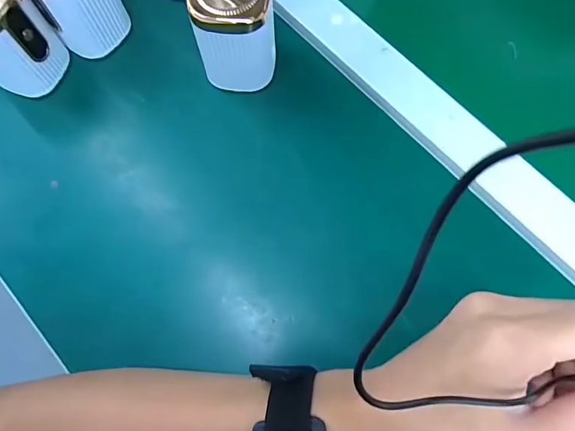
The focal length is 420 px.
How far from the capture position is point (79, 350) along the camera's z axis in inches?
12.60

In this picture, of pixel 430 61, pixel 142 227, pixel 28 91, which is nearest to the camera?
pixel 28 91

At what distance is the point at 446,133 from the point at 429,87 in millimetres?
42

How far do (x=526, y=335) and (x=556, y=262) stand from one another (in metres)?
0.157

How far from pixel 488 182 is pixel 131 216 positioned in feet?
1.027

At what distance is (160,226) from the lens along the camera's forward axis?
0.416 meters

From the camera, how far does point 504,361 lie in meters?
0.161

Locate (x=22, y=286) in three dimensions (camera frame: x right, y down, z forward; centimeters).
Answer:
(-20.1, 5.5, 31.5)

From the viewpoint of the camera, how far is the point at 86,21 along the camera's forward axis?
1.106 feet

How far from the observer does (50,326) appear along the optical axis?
12.17 inches

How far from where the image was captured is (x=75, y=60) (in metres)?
0.362

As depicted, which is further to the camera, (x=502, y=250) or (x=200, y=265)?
(x=200, y=265)

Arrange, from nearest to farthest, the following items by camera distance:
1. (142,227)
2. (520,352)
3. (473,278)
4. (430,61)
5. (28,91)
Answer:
(520,352) → (473,278) → (28,91) → (142,227) → (430,61)

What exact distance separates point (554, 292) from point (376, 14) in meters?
0.360

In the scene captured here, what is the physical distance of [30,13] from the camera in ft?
1.023

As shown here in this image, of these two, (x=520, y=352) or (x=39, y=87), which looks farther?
(x=39, y=87)

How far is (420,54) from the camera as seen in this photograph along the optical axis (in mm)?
511

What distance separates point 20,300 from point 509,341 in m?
0.313

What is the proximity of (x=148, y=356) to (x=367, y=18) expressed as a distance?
0.431 meters

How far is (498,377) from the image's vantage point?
0.534 ft

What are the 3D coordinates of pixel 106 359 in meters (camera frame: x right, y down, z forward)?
(-0.150, 0.120, 0.340)

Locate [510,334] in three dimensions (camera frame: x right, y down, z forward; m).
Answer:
(0.087, 0.047, 0.162)

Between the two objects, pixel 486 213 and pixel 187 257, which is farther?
pixel 187 257
